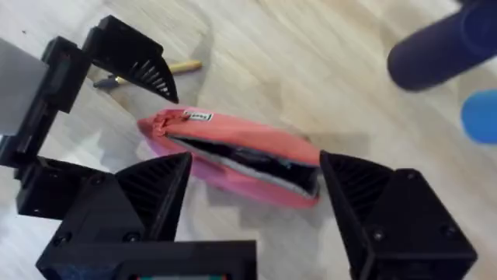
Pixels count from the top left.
> Across, is the bag located at (x=258, y=162) bigger than 1.7 inches? True or false?
true
> What's the span of the bag located at (x=258, y=162) along its longest direction? A rough figure will do.
8 inches
> From where this photo was taken, how far away is the dark cylinder located at (x=449, y=47)? A rough figure will do.
11 inches
